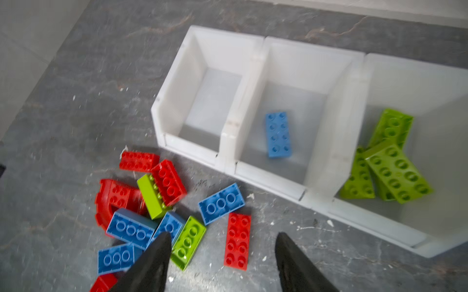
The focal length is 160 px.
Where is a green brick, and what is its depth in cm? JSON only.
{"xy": [194, 230], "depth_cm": 25.0}
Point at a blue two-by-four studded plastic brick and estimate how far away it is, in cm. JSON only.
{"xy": [221, 203], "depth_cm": 24.4}
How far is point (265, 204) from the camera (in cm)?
24.7
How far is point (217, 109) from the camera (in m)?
0.297
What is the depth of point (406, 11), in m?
0.288
